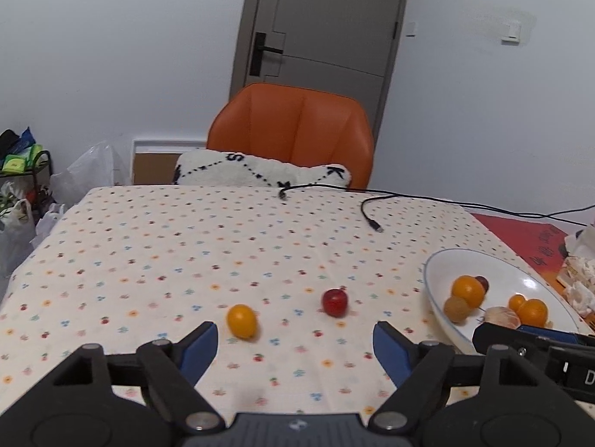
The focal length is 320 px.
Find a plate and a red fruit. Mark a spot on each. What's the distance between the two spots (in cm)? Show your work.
Plate: pixel (444, 265), depth ≈ 33.8 cm
Red fruit: pixel (334, 300), depth ≈ 28.1 cm
Difference across the image ≈ 13.7 cm
Depth difference = 33.8 - 28.1 = 5.7 cm
Distance = √(difference across the image² + depth difference²) = √(13.7² + 5.7²) = 14.8 cm
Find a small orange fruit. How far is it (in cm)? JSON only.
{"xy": [466, 286], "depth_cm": 29.8}
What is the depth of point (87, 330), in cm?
21.2
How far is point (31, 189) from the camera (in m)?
1.223
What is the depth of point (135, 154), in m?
1.439
